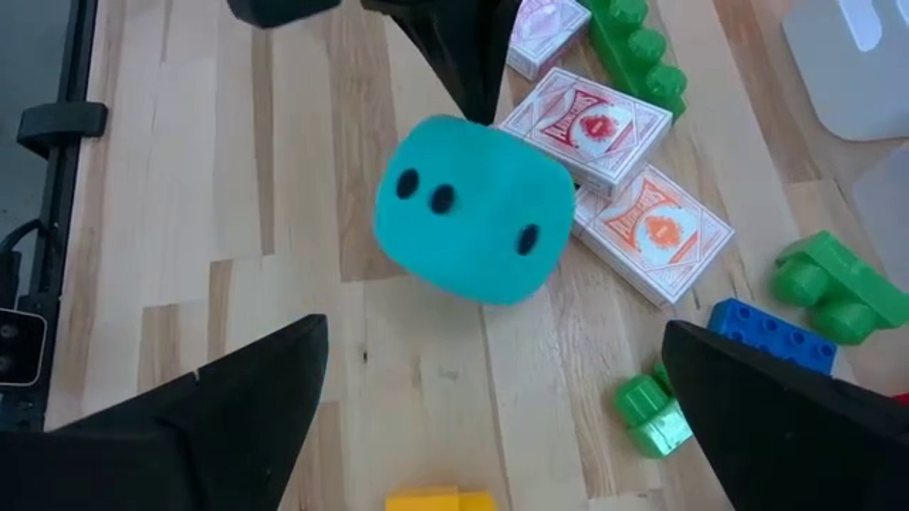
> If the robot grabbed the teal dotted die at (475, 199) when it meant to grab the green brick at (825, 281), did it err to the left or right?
left
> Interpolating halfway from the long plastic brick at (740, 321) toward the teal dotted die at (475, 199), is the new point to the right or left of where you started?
left
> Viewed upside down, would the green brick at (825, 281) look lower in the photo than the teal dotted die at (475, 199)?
no
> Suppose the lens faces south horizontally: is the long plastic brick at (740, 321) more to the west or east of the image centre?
west
